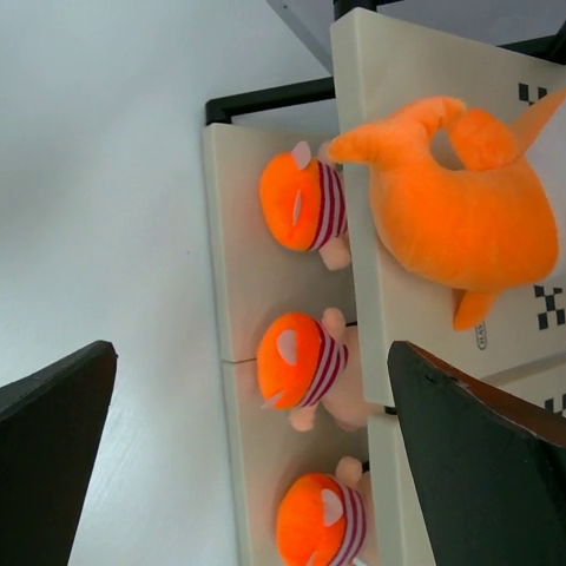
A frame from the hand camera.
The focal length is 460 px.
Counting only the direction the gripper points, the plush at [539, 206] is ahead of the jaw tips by 99 mm.
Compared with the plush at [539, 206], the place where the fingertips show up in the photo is lower.
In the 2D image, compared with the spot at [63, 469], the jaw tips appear higher.
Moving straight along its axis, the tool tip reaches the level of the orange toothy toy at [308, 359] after 128 mm.
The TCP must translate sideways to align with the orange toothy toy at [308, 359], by 43 mm right.
